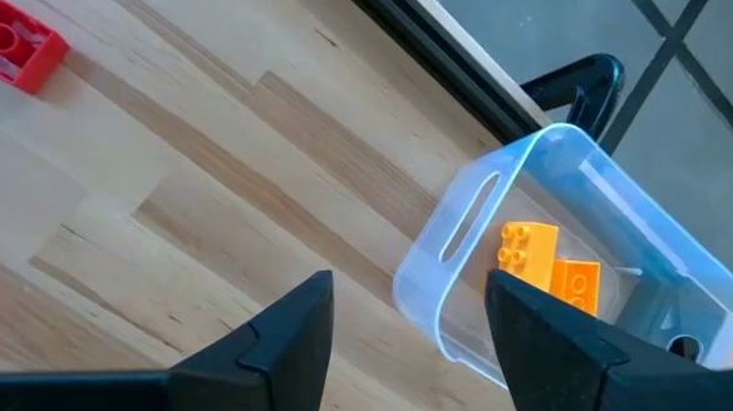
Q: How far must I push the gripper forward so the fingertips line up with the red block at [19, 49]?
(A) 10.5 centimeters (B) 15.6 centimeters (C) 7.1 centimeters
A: A
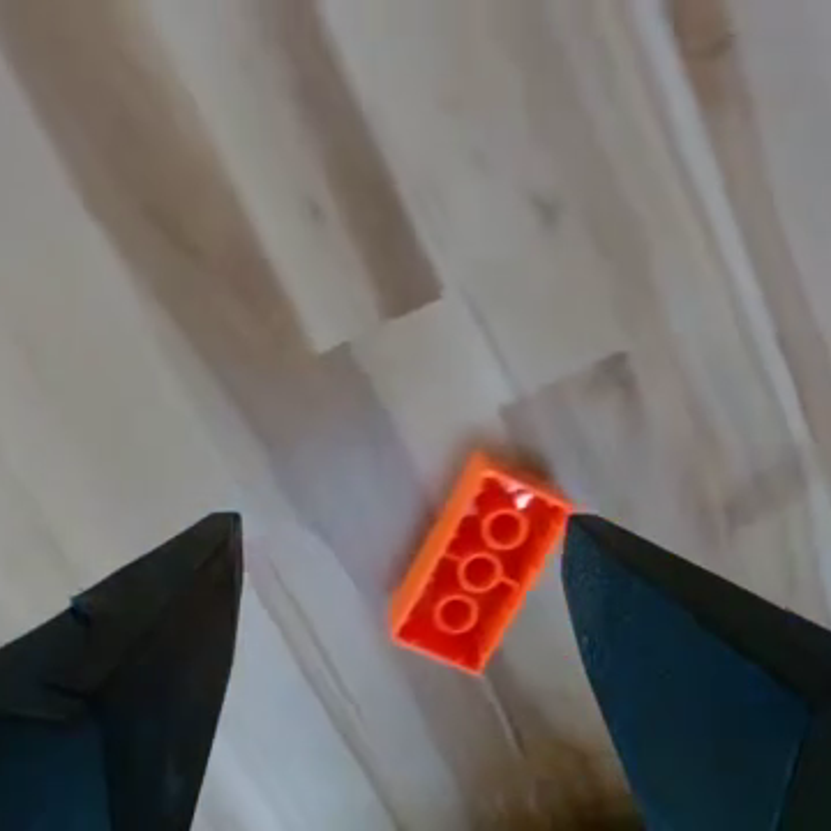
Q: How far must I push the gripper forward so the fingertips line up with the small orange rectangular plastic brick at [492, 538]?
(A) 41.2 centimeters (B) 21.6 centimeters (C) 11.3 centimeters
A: C
